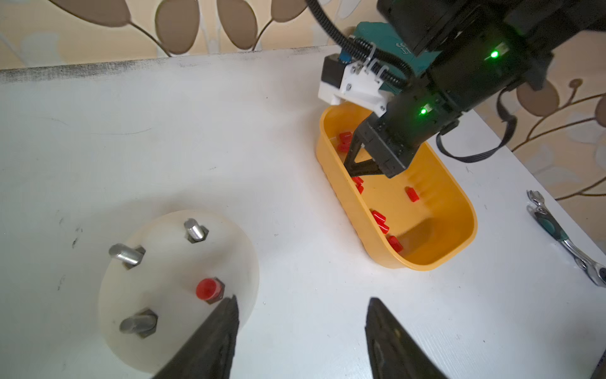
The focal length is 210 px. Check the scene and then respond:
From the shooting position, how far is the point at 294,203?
0.307 m

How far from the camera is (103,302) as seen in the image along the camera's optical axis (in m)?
0.135

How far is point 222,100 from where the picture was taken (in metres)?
0.360

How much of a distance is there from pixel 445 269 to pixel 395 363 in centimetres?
31.7

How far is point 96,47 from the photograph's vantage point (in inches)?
13.26

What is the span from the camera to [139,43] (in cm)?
35.9

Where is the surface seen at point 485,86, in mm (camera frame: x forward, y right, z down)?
(184, 160, -84)

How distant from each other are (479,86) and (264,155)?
26.3 centimetres

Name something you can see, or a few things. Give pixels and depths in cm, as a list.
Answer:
- red cap (208, 288): 12.4 cm
- white dome (170, 262): 14.0 cm
- yellow tray (436, 229): 32.8 cm

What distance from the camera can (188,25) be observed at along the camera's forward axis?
1.215 ft

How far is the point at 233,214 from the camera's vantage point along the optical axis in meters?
0.280

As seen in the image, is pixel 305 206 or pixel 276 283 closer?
pixel 276 283

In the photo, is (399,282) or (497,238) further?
(497,238)

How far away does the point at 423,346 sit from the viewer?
0.263 m

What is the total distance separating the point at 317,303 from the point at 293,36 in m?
0.501

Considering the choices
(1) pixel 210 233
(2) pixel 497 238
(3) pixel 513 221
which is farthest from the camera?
(3) pixel 513 221

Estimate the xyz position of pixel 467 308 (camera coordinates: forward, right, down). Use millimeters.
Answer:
(298, 233, 158)

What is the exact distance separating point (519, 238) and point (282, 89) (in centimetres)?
50.1
